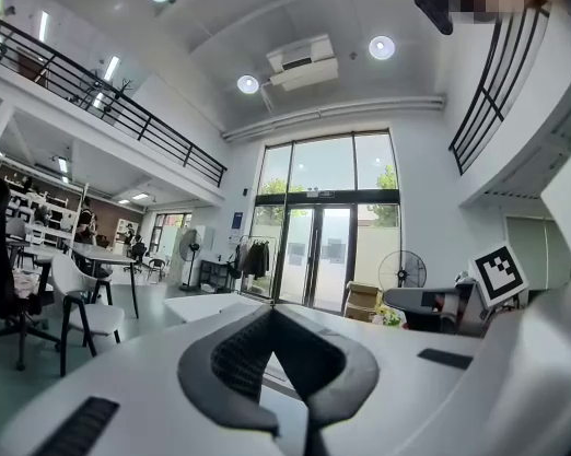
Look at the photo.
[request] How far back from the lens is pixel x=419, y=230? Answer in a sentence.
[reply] The range from the camera to pixel x=419, y=230 is 8.7 ft.
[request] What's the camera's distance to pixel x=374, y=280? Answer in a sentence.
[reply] Along the camera's viewing axis, pixel x=374, y=280 is 9.9 ft out.
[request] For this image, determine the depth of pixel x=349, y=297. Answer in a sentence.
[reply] The camera is separated from pixel x=349, y=297 by 8.9 ft.
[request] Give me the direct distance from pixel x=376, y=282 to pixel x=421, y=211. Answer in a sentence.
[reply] A string stretched from pixel x=376, y=282 to pixel x=421, y=211 would measure 5.3 ft.
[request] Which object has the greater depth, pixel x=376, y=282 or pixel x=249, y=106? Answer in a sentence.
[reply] Between pixel x=376, y=282 and pixel x=249, y=106, the more distant from the lens is pixel x=249, y=106.
